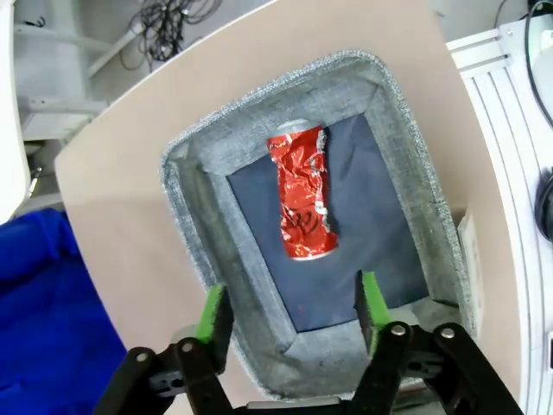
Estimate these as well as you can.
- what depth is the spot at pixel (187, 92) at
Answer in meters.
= 0.349
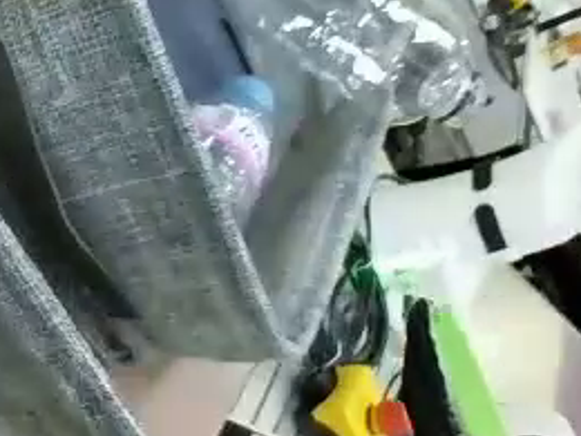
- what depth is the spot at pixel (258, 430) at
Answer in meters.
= 0.637
